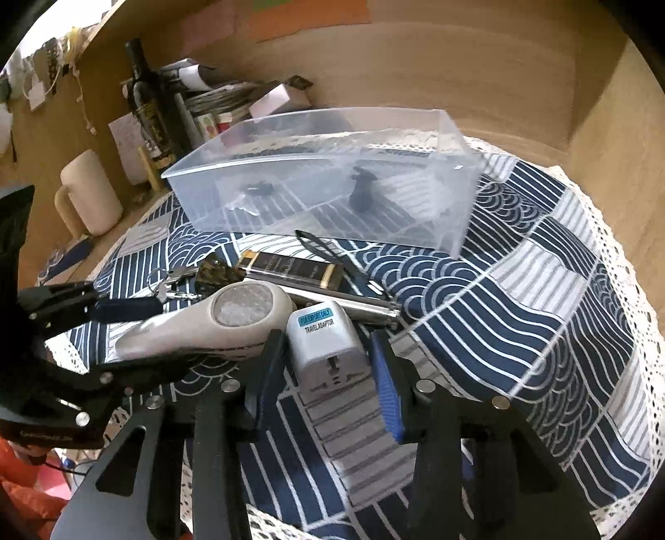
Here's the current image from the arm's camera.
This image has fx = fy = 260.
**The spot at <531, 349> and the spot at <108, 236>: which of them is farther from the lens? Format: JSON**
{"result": "spot at <108, 236>"}

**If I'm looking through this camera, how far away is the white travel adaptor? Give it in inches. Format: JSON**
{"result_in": 4.3}

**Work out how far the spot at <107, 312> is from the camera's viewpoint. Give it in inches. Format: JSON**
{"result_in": 5.1}

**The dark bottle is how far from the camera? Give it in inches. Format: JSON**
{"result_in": 9.5}

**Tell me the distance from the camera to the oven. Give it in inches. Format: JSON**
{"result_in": null}

